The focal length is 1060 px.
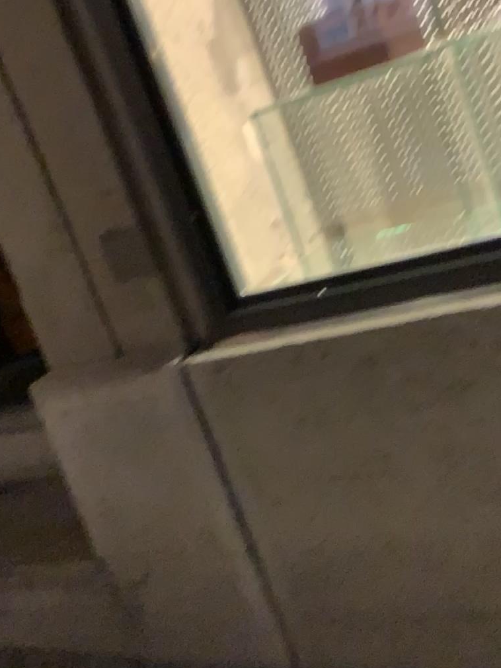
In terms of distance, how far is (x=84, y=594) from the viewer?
6.55 ft

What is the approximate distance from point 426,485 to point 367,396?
0.16 m

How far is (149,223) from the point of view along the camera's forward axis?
1.66 meters

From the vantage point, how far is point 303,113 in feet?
6.92

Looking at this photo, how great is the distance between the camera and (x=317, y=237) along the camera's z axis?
2.15m

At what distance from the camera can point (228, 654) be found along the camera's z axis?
1.86m

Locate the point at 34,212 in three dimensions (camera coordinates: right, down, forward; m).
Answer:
(-0.35, -0.20, 1.72)

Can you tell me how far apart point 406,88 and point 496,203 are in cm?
58

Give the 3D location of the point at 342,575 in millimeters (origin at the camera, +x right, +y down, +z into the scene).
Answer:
(147, 385, 1708)

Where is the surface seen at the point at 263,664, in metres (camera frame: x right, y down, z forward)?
(0.02, 0.56, 1.82)

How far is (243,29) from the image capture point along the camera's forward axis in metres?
2.01

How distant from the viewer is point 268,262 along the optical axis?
1.78 meters

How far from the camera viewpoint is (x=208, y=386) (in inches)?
66.3

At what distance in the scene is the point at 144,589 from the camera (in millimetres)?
1934
